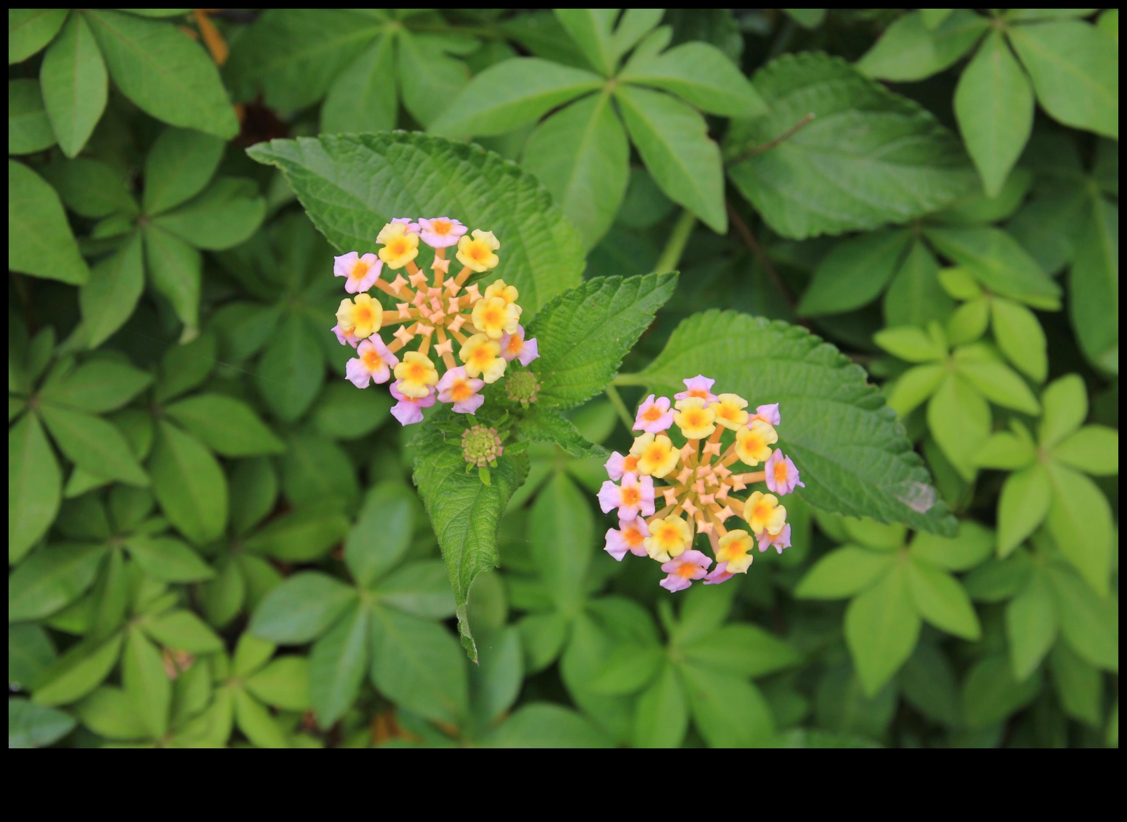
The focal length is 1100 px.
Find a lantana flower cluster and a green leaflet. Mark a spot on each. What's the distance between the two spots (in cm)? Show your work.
Lantana flower cluster: pixel (698, 485), depth ≈ 18.1 cm
Green leaflet: pixel (432, 188), depth ≈ 21.8 cm
Gap across the image ≈ 7.4 cm
Depth gap = 21.8 - 18.1 = 3.7 cm
Distance = √(gap across the image² + depth gap²) = √(7.4² + 3.7²) = 8.3 cm
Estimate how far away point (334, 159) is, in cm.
21.3
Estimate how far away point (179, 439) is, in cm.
29.7
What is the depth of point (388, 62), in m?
0.290
